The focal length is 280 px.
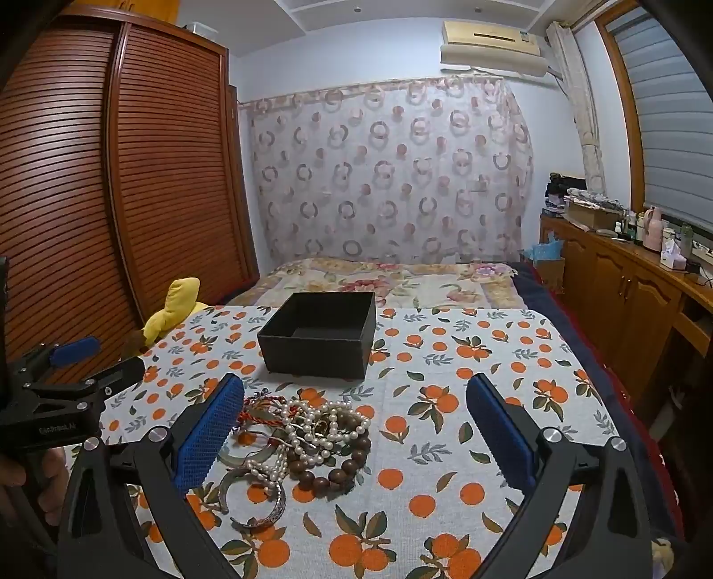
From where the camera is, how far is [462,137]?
5.612 ft

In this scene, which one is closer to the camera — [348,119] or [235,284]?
[235,284]

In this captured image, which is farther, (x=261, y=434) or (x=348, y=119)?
(x=348, y=119)

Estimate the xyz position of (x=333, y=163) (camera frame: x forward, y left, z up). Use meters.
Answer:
(2.000, 0.169, 1.096)

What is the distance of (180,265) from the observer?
95.2cm

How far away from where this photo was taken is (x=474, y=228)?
1981 millimetres

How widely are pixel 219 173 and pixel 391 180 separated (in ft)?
4.293

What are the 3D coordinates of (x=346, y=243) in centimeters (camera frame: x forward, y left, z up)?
(226.1, 7.2, 47.8)

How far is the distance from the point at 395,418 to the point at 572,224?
1906mm

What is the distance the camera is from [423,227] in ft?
6.851

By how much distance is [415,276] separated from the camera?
135.7cm

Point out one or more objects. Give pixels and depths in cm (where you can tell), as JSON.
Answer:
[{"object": "brown wooden bead bracelet", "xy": [347, 466]}, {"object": "open black box", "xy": [318, 332]}, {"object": "floral quilt", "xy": [392, 276], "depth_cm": 138.5}, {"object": "silver cuff", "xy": [264, 511], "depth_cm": 16.6}, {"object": "pearl strand", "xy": [312, 427]}, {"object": "orange-print cloth", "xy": [444, 401], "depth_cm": 26.9}]

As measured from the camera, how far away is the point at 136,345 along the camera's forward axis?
1.650 ft

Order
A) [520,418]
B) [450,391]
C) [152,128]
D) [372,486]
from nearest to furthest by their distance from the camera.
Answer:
[520,418] → [372,486] → [450,391] → [152,128]

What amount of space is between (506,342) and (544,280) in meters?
1.610

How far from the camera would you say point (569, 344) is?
2.281ft

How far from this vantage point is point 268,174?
6.955 feet

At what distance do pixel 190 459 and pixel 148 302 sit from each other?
100.4cm
